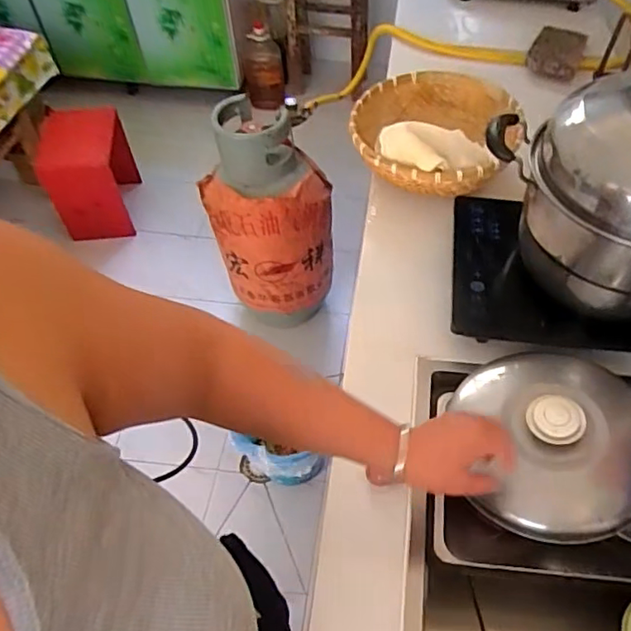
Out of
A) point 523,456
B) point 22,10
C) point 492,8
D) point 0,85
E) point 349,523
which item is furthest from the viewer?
point 22,10

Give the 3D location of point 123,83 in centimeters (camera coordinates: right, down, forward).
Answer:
(-80.6, -98.0, 258.8)

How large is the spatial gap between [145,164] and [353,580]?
2.035m

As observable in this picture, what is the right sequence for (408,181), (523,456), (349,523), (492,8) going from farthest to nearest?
(492,8)
(408,181)
(349,523)
(523,456)

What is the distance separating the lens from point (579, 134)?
2.100ft

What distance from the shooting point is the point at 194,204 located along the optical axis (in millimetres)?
2171

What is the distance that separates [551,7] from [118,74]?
183.7 centimetres

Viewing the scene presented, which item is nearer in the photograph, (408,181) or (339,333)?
(408,181)

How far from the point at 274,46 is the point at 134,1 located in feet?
1.763

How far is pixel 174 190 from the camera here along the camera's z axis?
7.364 ft

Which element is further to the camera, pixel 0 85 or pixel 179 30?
pixel 179 30

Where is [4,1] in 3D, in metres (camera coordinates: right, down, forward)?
(-1.139, -1.155, 2.320)

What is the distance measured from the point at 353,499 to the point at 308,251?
970 millimetres

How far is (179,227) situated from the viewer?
7.090 ft

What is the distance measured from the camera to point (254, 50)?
96.65 inches

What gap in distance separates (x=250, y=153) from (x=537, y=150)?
82.4cm

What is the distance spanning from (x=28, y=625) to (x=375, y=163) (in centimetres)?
81.8

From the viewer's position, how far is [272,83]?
252.5 centimetres

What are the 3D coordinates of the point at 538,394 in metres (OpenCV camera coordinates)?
(0.282, 0.100, 0.667)

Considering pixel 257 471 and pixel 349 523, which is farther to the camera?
pixel 257 471

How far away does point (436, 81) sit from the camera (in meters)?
1.071

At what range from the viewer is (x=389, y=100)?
1.077m

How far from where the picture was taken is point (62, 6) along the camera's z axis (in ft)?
7.483
